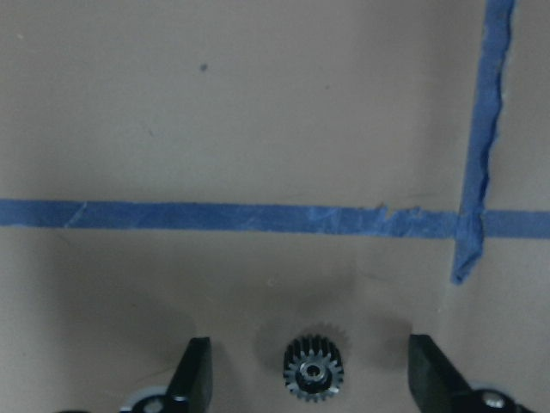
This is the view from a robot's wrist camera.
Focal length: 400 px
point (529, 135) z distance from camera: 0.132 m
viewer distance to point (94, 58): 0.129 m
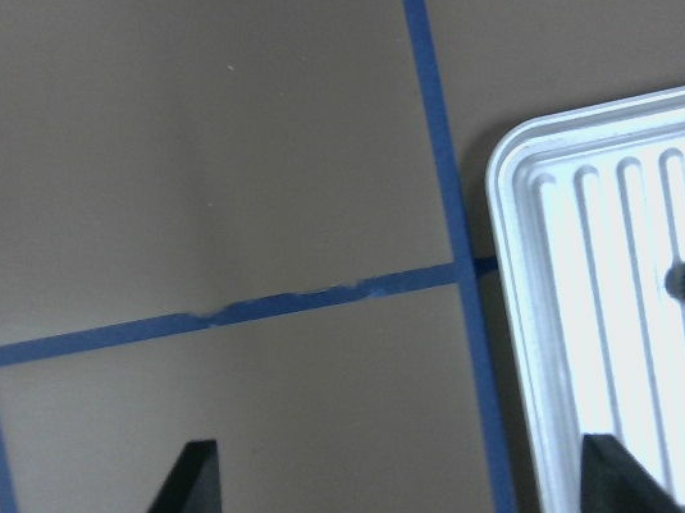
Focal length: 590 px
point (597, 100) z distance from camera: 0.273 m
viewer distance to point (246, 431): 0.293 m
